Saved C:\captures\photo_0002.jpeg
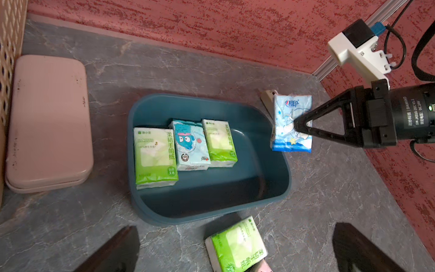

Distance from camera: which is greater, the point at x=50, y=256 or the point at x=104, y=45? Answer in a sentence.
The point at x=104, y=45 is farther.
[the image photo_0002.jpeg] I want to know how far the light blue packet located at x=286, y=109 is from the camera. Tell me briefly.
Roughly 271 millimetres.
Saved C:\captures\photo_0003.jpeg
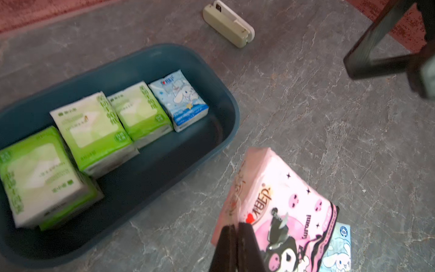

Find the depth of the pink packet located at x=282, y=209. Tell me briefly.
Roughly 108 millimetres from the viewpoint.
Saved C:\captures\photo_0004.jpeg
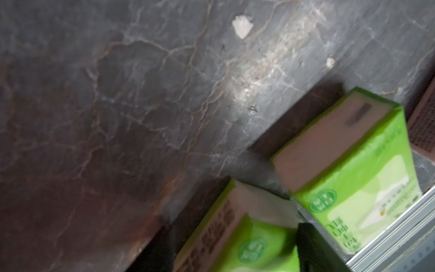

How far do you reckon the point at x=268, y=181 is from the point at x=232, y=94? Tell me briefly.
Roughly 52 millimetres in a straight line.
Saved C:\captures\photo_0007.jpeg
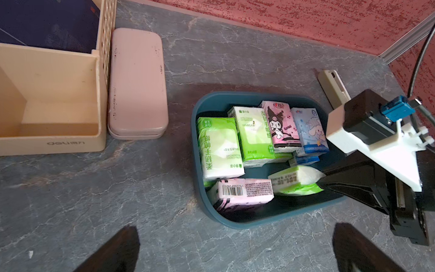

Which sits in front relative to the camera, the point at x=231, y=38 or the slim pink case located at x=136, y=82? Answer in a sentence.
The slim pink case located at x=136, y=82 is closest.
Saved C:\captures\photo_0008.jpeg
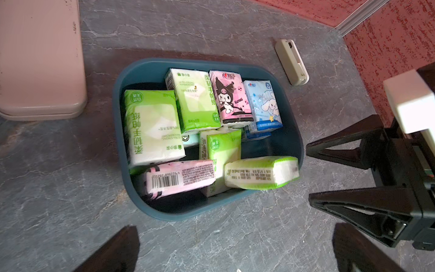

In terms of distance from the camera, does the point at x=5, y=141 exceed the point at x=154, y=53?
No
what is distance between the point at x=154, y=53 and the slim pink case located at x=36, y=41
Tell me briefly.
Just about 130 millimetres.
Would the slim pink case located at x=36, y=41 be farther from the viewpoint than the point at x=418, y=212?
Yes
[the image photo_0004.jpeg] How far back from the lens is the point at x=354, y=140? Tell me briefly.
77 millimetres or so.
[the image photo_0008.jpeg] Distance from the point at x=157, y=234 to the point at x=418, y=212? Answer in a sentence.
It's about 244 millimetres.
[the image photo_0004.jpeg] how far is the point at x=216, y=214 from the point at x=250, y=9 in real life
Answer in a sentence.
That's roughly 81 millimetres.
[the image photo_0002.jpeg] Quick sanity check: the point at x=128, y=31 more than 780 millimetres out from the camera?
No
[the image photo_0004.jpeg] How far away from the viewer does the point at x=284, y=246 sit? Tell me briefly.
Maybe 90 millimetres.
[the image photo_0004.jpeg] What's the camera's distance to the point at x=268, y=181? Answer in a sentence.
It's about 110 millimetres away.
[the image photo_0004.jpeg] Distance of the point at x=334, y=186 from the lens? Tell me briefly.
About 80 millimetres.
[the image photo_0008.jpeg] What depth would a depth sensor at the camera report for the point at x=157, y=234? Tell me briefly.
247 millimetres from the camera.
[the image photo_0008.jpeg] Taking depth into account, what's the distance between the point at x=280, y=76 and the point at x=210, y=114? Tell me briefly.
About 252 millimetres apart.
